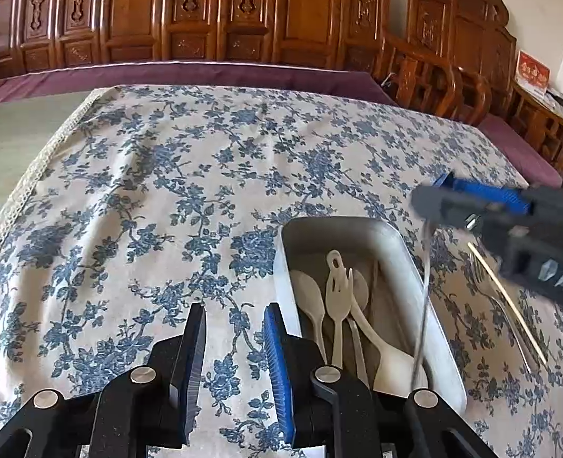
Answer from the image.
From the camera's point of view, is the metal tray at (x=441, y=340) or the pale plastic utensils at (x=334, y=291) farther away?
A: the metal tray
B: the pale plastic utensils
B
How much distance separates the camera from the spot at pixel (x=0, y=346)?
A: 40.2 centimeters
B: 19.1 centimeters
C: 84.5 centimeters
B
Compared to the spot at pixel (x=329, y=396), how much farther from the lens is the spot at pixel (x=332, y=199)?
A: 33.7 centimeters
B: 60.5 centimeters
A
